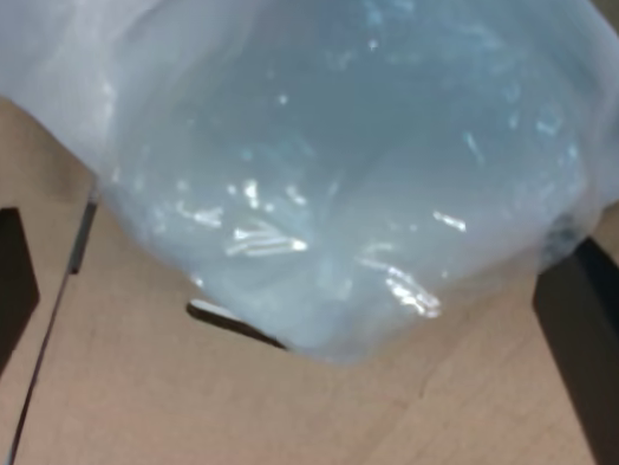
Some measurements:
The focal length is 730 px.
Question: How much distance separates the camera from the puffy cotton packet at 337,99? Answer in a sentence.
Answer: The puffy cotton packet at 337,99 sits 95 mm from the camera.

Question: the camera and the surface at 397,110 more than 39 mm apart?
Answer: yes

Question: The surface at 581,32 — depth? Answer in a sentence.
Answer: Measured from the camera, the surface at 581,32 is 98 mm away.

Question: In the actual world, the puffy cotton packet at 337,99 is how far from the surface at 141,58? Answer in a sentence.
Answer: In the real scene, the puffy cotton packet at 337,99 and the surface at 141,58 are separated by 29 mm, point to point.

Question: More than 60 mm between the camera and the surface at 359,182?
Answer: yes

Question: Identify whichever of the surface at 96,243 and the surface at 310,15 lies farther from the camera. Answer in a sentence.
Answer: From the camera's viewpoint, the farther of the surface at 96,243 and the surface at 310,15 is the surface at 96,243.

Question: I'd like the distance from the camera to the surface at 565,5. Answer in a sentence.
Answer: The surface at 565,5 lies at roughly 96 mm from the camera.

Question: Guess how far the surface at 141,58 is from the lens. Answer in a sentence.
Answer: The surface at 141,58 has a depth from the camera of 102 mm.

